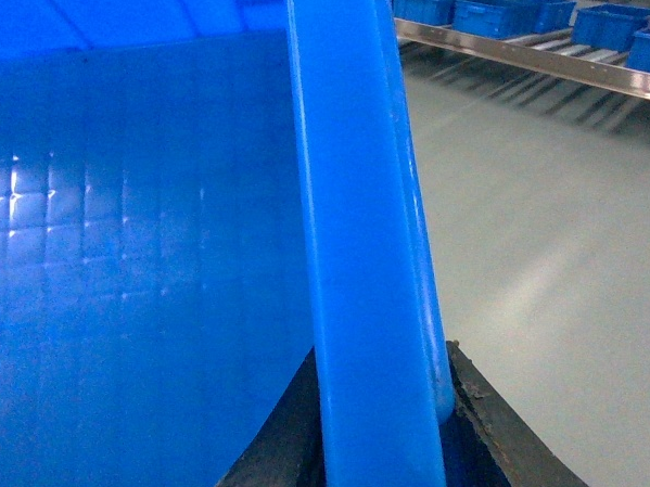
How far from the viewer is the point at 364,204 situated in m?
0.070

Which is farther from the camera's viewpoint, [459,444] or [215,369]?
[215,369]

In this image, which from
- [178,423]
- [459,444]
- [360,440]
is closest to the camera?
[360,440]

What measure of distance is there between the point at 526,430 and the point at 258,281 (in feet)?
0.564

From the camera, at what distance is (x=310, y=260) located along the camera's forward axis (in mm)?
70

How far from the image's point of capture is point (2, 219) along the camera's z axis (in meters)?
0.248

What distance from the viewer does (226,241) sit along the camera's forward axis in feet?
0.770

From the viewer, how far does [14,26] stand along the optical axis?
248 millimetres

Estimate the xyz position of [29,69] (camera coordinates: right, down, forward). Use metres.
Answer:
(-0.175, -0.103, 0.264)

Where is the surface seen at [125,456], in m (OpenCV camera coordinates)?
(-0.095, 0.101, 0.208)

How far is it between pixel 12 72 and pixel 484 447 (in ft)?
1.044

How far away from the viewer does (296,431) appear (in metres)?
0.070

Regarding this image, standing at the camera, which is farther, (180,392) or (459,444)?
(180,392)

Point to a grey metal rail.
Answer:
[526,61]

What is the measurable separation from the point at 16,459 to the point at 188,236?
13.2cm

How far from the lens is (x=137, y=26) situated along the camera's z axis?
0.248 m

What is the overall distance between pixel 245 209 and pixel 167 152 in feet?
0.194

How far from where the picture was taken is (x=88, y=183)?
25.2cm
